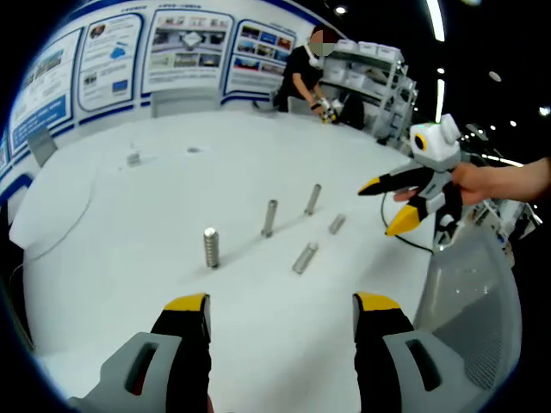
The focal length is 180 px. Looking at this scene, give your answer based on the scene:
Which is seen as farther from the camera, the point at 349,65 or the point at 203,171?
the point at 349,65

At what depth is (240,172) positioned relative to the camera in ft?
1.273

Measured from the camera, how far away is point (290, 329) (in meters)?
0.161

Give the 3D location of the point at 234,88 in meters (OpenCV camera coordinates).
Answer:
(-0.553, -1.537, 1.874)

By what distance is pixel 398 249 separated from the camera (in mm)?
291

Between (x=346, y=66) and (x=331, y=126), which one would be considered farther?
(x=346, y=66)

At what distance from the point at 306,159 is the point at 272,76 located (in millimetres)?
2314

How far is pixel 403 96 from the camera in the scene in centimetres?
231.0

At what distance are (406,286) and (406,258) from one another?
7.1 cm

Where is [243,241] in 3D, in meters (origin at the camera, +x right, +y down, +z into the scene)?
(-0.048, 0.042, 0.244)

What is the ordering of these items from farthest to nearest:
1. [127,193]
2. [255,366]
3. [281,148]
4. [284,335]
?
[281,148] > [127,193] > [284,335] > [255,366]

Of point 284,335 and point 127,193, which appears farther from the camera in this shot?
point 127,193

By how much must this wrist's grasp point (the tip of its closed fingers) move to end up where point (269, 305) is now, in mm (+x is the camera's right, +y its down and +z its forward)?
(-14, 45, 64)

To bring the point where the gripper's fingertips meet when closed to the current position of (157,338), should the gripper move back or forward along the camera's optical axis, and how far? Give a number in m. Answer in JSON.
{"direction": "back", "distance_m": 0.069}

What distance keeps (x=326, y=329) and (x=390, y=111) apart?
3.295m

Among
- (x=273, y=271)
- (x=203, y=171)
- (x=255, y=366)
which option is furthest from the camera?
(x=203, y=171)

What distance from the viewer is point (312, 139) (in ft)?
2.430

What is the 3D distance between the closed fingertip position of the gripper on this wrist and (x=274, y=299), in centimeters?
8.2

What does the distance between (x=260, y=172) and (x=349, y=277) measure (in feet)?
0.942

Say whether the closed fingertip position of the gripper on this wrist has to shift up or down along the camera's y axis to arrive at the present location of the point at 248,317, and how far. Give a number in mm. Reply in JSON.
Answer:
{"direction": "down", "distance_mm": 52}

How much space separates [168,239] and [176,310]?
172mm

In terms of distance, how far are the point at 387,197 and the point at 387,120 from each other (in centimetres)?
301.0

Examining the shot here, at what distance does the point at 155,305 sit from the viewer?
5.65 inches

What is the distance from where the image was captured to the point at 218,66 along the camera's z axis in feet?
5.055

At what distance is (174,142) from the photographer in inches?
18.44

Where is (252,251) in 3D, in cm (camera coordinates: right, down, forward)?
(-3.4, 5.4, 23.4)

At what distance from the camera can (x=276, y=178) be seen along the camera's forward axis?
397 millimetres
